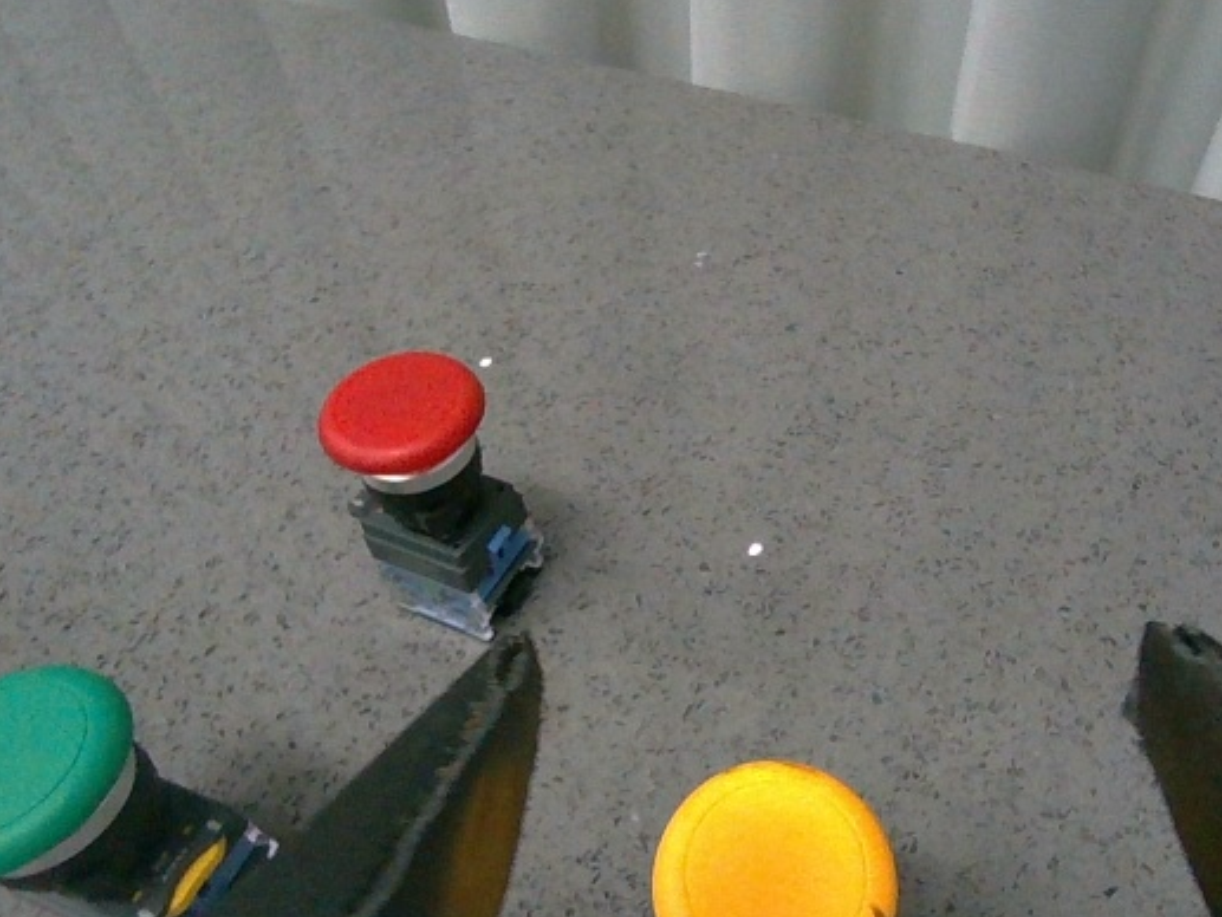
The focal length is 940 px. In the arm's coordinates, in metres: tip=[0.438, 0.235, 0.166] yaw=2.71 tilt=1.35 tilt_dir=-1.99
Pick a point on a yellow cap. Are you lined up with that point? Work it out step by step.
Yellow cap: pixel (774, 885)
Going straight down, the gripper lands at: (794, 899)
Offset right in the picture ≈ -0.003 m
Offset up in the picture ≈ 0.002 m
Picture right, in the arm's axes = (cos(yaw), sin(yaw)) = (cos(2.71), sin(2.71)) = (-0.908, 0.418)
Picture up, in the arm's axes = (-sin(yaw), cos(yaw)) = (-0.418, -0.908)
Move = offset right × picture right + offset up × picture up = -0.003 × (-0.908, 0.418) + 0.002 × (-0.418, -0.908) = (0.002, -0.003) m
Goal = tip + move = (0.438, 0.235) + (0.002, -0.003) = (0.440, 0.232) m
Length of the move = √(0.002² + (-0.003)²) = 0.004 m
Lined up (within 0.02 m)? 0.004 < 0.02, so yes
